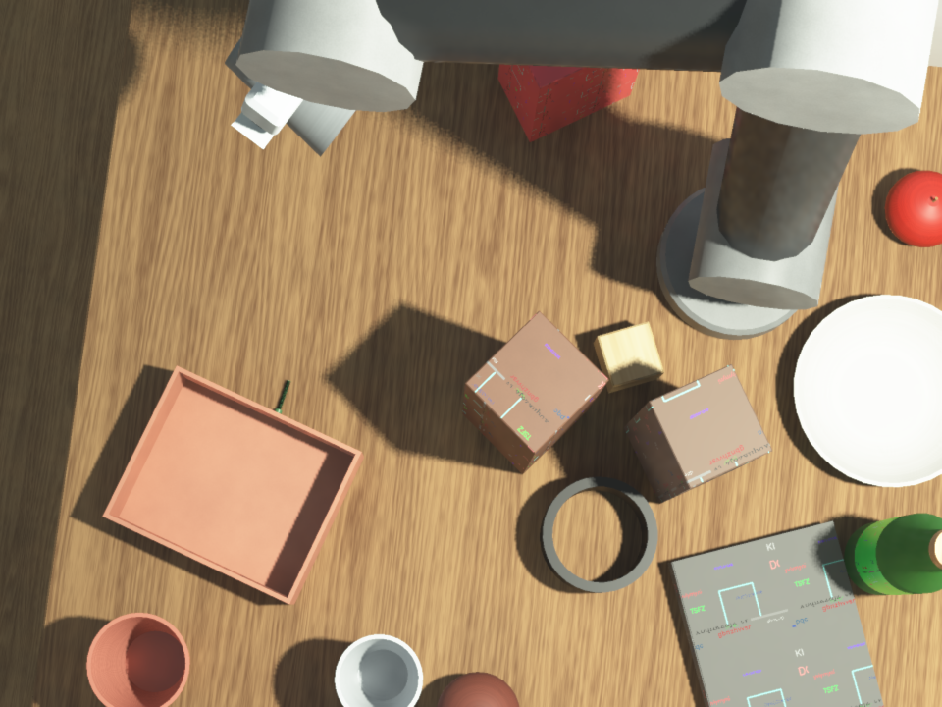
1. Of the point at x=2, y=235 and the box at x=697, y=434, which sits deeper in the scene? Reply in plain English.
The point at x=2, y=235, it's more distant.
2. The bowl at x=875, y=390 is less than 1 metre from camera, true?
no
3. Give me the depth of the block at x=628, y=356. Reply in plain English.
1.52 metres.
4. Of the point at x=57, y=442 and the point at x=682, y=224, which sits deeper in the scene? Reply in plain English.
The point at x=57, y=442 is the farther one.
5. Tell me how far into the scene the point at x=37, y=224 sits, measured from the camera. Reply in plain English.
Looks like 2.37 metres.
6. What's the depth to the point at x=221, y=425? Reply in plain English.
It's 1.55 metres away.
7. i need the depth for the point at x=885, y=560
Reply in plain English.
It's about 1.40 metres away.
